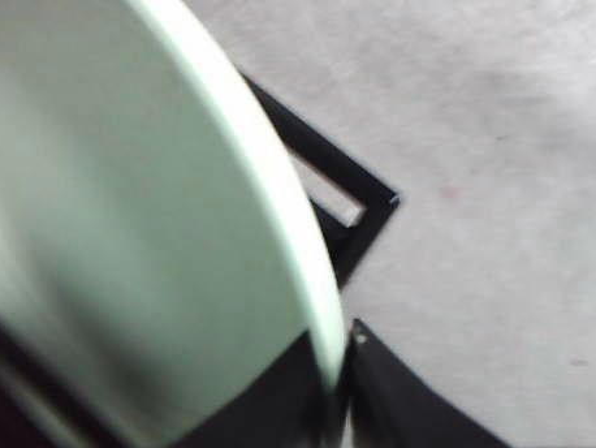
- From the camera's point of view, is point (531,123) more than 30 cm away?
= Yes.
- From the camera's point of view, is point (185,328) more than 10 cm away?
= Yes.
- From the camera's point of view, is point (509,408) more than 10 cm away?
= Yes.
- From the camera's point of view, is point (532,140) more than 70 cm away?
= No.
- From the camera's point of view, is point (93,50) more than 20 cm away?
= No.
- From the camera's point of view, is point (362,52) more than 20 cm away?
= Yes.
